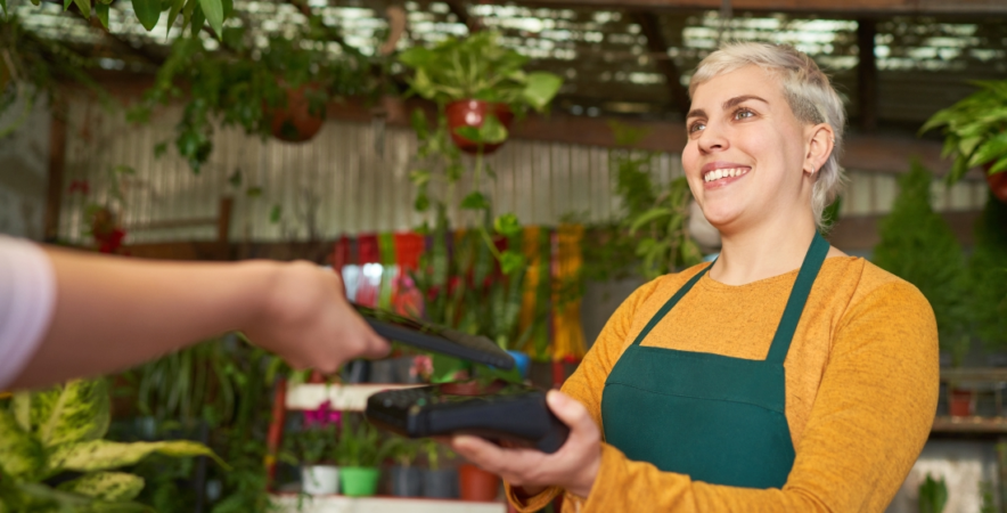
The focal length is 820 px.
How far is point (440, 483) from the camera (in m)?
3.867
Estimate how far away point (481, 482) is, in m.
3.762
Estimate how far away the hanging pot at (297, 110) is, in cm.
411.7
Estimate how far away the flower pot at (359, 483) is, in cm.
387.7
